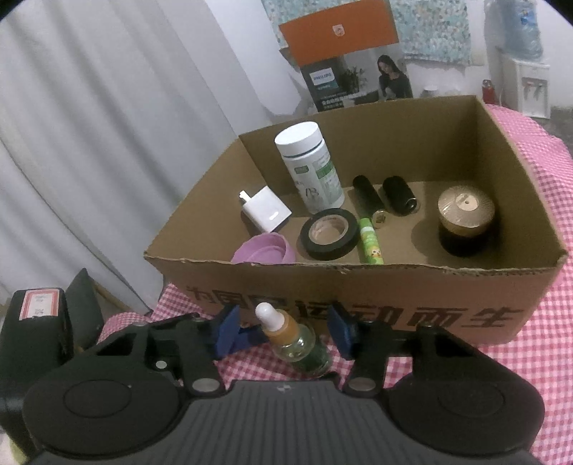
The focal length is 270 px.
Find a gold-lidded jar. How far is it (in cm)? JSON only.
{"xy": [466, 222], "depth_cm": 18.5}
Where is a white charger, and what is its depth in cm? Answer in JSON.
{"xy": [265, 209], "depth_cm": 31.3}
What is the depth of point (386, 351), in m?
0.071
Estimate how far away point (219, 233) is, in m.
0.296
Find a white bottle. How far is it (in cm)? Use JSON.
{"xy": [312, 168], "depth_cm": 27.3}
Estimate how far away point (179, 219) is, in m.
0.250
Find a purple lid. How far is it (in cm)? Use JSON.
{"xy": [265, 250], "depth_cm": 30.7}
